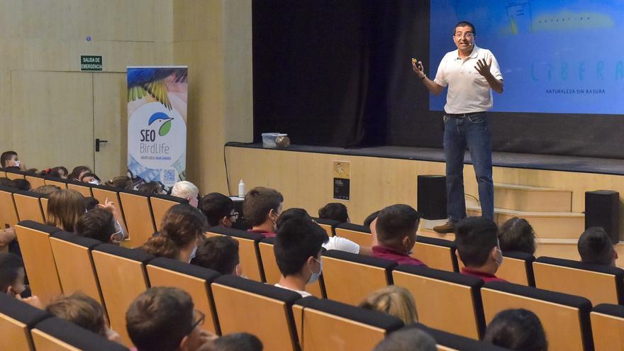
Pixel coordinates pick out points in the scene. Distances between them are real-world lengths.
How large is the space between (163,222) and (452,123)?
3.09 meters

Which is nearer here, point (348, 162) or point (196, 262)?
point (196, 262)

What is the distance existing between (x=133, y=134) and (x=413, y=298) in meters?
7.81

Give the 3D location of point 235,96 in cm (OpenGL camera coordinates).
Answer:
(-93, 97, -945)

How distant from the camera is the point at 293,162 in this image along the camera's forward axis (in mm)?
8516

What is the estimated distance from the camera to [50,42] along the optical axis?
9.32 metres

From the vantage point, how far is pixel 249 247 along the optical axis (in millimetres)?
3588

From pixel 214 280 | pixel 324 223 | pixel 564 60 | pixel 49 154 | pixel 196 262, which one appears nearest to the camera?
pixel 214 280

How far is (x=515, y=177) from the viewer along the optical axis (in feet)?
21.6

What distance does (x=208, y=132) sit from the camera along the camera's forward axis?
31.7 feet

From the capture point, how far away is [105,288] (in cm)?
315

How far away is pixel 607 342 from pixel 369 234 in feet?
6.56

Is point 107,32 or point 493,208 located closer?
point 493,208

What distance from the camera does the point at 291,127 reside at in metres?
9.68

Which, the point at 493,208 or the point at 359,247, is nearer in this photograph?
the point at 359,247

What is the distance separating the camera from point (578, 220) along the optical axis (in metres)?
6.07

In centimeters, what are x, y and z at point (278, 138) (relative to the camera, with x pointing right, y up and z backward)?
(-39, 43, -895)

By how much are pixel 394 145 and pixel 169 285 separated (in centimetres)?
654

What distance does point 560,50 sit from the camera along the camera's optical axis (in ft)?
24.4

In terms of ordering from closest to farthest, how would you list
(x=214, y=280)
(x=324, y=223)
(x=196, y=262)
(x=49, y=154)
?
(x=214, y=280) → (x=196, y=262) → (x=324, y=223) → (x=49, y=154)

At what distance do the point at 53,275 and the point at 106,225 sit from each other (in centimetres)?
34

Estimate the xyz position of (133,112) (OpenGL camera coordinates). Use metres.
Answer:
(-2.21, 0.78, -9.55)

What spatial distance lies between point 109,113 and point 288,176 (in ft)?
8.99
